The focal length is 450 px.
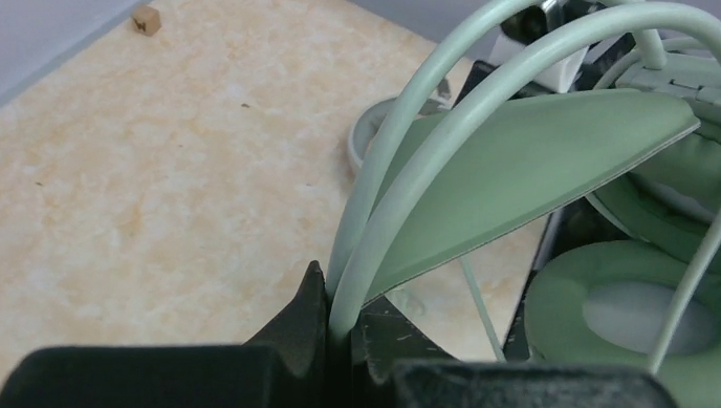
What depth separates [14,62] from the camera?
0.60 m

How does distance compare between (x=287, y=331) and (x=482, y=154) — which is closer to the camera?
(x=287, y=331)

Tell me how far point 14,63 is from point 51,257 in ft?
0.99

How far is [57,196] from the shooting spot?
0.53 meters

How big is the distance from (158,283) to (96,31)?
1.421ft

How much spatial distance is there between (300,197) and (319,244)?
0.07 meters

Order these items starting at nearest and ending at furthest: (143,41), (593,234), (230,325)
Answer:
1. (230,325)
2. (593,234)
3. (143,41)

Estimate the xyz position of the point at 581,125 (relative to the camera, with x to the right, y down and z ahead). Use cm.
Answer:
(5.7, -2.0, 11.9)

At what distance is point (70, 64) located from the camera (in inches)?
24.99

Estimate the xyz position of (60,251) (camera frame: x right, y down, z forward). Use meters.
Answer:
(-0.339, 0.053, 0.494)

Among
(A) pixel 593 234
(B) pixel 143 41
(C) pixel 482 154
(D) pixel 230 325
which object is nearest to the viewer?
(C) pixel 482 154

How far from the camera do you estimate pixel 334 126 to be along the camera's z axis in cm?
65.9

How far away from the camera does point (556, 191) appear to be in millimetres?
109

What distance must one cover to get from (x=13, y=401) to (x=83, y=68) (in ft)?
2.42

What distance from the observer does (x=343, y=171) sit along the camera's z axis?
24.38 inches

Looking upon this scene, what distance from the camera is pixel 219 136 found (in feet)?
2.02

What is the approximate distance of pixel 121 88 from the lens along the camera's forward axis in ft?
2.06

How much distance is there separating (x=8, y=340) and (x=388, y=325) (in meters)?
0.51

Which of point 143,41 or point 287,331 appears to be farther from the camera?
point 143,41

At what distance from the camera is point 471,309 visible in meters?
0.55

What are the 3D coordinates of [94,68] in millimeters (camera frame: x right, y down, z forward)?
(-384, -195, 638)

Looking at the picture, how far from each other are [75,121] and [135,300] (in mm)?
275

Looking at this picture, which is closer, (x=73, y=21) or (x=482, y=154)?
(x=482, y=154)
